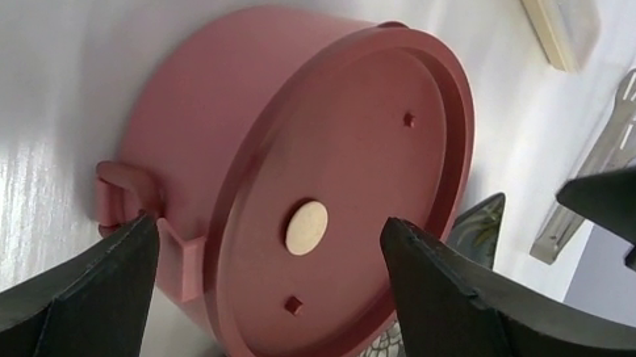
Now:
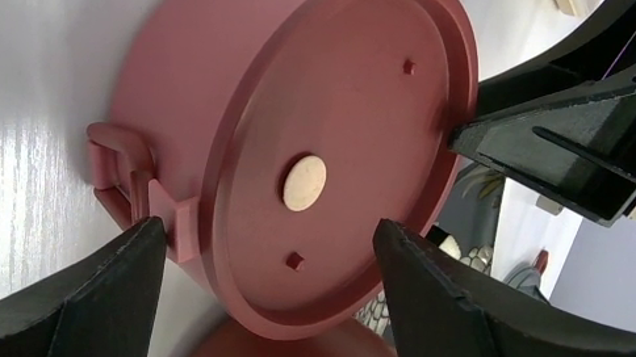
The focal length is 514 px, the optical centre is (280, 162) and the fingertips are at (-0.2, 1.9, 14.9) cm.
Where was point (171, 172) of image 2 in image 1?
[179, 212]
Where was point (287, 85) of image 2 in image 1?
[295, 132]
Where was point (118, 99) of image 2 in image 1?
[128, 140]
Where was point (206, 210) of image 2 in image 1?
[212, 250]
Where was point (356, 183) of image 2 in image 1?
[356, 229]
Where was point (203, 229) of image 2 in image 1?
[208, 268]
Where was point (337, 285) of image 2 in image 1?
[334, 331]
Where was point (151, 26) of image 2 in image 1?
[163, 71]
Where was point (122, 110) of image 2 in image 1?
[132, 151]
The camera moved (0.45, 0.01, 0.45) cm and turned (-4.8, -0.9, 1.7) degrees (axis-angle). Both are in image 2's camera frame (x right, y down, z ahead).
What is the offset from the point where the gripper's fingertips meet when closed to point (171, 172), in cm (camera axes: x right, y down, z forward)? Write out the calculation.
Same point in image 1: (179, 212)
Lens distortion: small
With the camera's turn undone = (179, 212) rotated by (4.8, 0.9, -1.7) degrees = (189, 172)
Parallax in x = 189 - 171 = 18 px
Pixels from centre = 189 - 280 = -91 px
Depth = (focal length * move right - pixels from centre * move ahead) / parallax = (514 * 0.45 - (-91) * 0.45) / 18 = (231.3 - (-40.95)) / 18 = 272.25 / 18 = 15.1 cm
Right of the camera = (x - centre x) * depth / focal length = (171 - 280) * 15.1 / 514 = -3.2 cm
Down from the camera = (y - centre y) * depth / focal length = (172 - 162) * 15.1 / 514 = 0.3 cm
From the fingertips = (right, down, depth) - fingertips = (-3.2, 0.3, 15.1) - (-0.2, 1.9, 14.9) = (-3.0, -1.6, 0.2) cm
Is that point where the fingertips would close? maybe
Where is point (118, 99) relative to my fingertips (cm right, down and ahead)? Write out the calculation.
Same point in image 1: (128, 140)
Lens distortion: small
With the camera's turn undone = (128, 140) rotated by (4.8, 0.9, -1.7) degrees = (135, 101)
Parallax in x = 135 - 118 = 17 px
Pixels from centre = 135 - 280 = -145 px
Depth = (focal length * move right - pixels from centre * move ahead) / parallax = (514 * 0.45 - (-145) * 0.45) / 17 = (231.3 - (-65.25)) / 17 = 296.55 / 17 = 17.4 cm
Right of the camera = (x - centre x) * depth / focal length = (118 - 280) * 17.4 / 514 = -5.5 cm
Down from the camera = (y - centre y) * depth / focal length = (99 - 162) * 17.4 / 514 = -2.1 cm
From the fingertips = (right, down, depth) - fingertips = (-5.5, -2.1, 17.4) - (-0.2, 1.9, 14.9) = (-5.3, -4.0, 2.5) cm
Is that point where the fingertips would close? no
